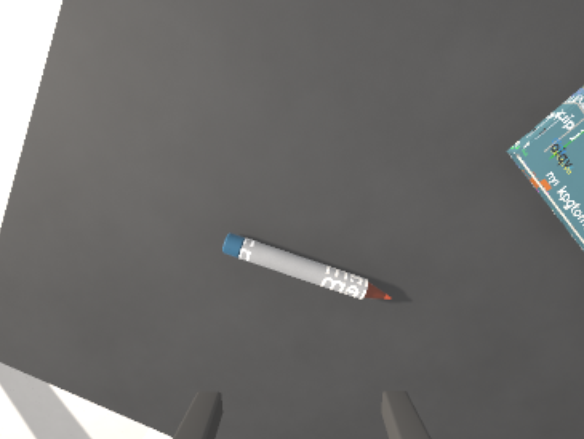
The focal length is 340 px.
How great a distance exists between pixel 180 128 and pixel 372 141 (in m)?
0.108

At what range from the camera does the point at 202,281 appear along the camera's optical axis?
8.79 inches

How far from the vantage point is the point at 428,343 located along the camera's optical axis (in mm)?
222

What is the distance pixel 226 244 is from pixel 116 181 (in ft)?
0.250

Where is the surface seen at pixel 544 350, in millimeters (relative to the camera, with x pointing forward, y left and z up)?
(217, -171, -89)

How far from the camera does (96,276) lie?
228mm

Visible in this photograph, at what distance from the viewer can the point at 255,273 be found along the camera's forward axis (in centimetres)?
21.9

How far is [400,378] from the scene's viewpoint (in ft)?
0.755

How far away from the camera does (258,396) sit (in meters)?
0.243

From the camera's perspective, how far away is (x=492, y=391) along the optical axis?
0.227 metres

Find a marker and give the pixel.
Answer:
(300,268)

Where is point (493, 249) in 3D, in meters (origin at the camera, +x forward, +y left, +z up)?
(0.203, -0.124, -0.019)

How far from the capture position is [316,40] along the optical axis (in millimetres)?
185
